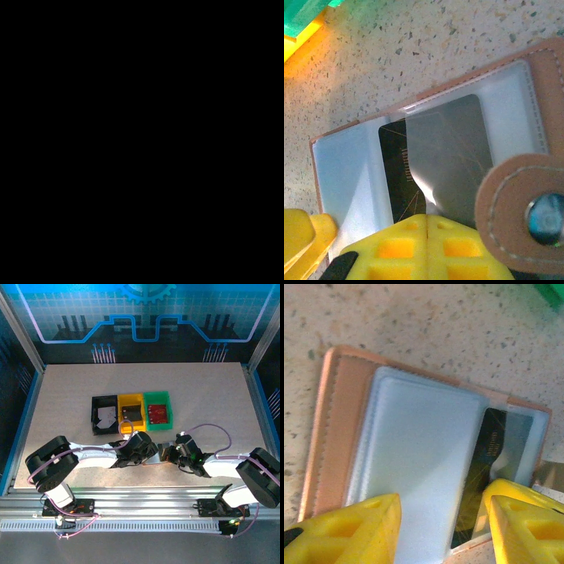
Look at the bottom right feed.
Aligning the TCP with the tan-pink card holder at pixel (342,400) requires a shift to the left.
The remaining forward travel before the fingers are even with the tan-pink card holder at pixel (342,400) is 1cm.
